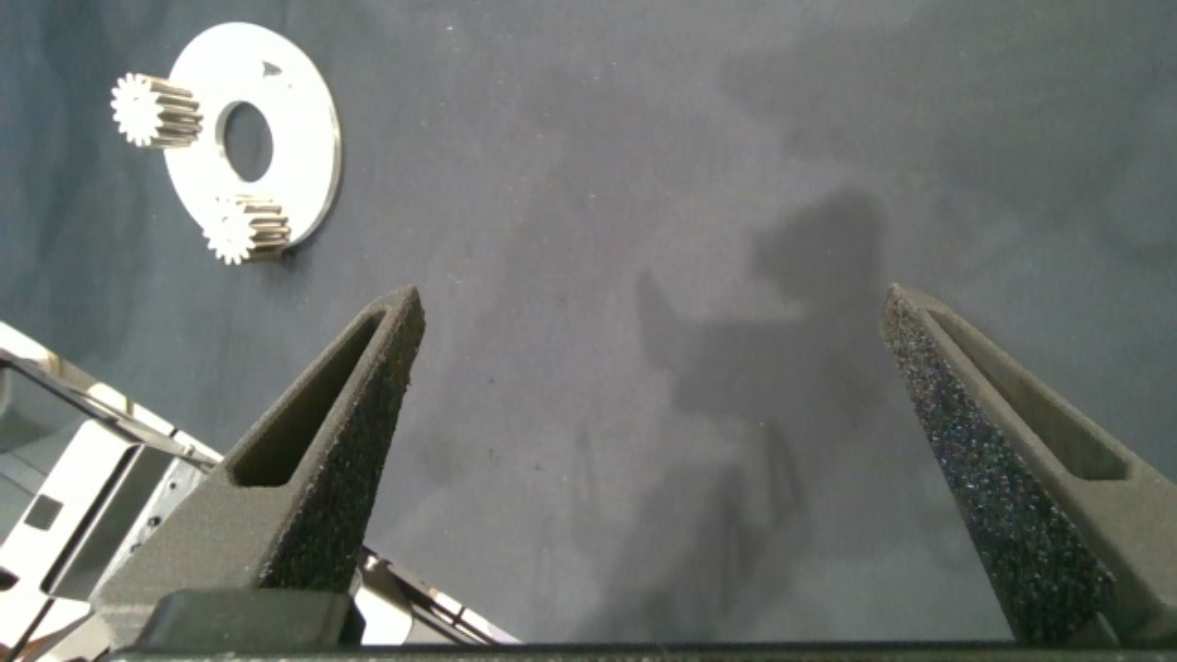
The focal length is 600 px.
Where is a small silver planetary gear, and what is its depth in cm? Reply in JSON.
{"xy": [239, 67], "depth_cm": 36.1}
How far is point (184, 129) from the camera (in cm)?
37.3
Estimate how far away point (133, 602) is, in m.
0.066
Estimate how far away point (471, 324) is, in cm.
35.4
